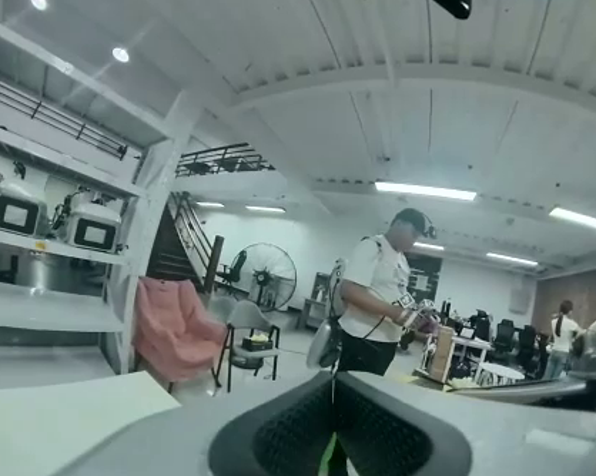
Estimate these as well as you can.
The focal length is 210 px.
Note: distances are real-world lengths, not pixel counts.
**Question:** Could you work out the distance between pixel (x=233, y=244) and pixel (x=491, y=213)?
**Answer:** I get 5.71 meters.

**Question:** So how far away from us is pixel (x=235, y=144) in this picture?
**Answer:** It's roughly 5.82 meters from the lens.

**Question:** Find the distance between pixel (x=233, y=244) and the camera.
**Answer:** The camera is 5.74 meters from pixel (x=233, y=244).

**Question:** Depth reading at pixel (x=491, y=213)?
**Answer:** Depth: 2.63 meters.

